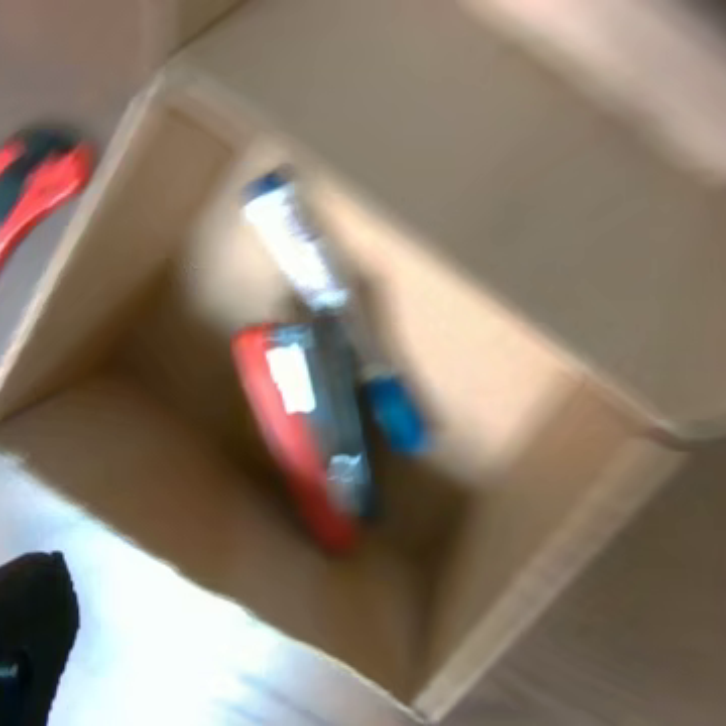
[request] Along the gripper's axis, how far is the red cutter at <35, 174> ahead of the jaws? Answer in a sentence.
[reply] The gripper's remaining advance to be level with the red cutter at <35, 174> is 22.3 centimeters.
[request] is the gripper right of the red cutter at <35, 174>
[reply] Yes
